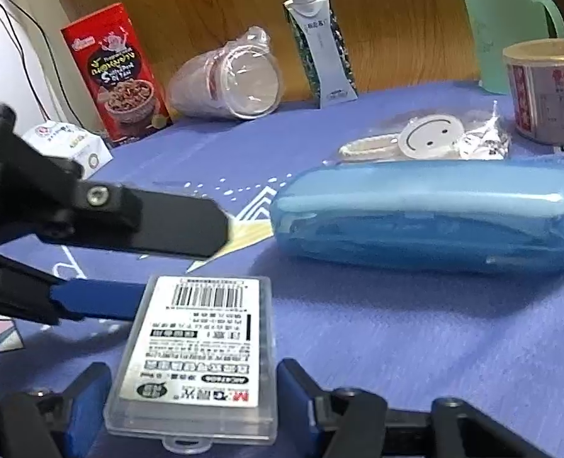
### distance from camera to the paper tub at pixel (563, 89)?
[a] 0.118 m
[b] 0.240 m
[c] 0.490 m
b

### How far away from the viewer does the long blue case at pixel (430, 219) sit?
[a] 0.178 m
[b] 0.313 m
[c] 0.101 m
[d] 0.553 m
a

### Guess how far the milk carton at pixel (321, 45) is from the lens.
[a] 1.001 m
[b] 0.473 m
b

### Give the depth of the blue tablecloth at pixel (518, 360) relative to the camera.
[a] 0.137 m
[b] 0.063 m
[c] 0.202 m
[d] 0.093 m
a

